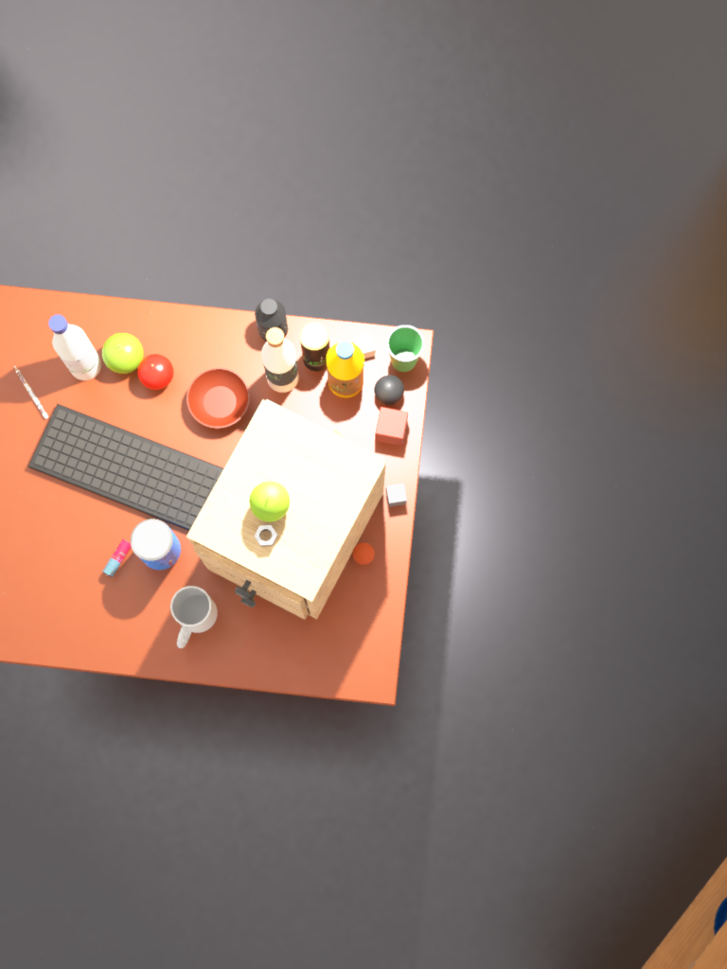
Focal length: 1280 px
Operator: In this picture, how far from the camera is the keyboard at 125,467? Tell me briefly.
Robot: I'd estimate 7.7 ft.
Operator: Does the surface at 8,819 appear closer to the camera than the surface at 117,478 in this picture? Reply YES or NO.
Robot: NO
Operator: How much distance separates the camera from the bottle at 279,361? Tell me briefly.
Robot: It's about 7.4 ft away.
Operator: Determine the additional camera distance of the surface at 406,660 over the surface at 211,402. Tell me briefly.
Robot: 2.3 ft, approximately.
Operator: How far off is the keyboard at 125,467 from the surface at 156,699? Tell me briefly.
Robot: Straight line: 2.9 ft.
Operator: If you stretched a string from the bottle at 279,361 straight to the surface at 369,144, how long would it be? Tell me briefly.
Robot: It comes to 4.4 ft.
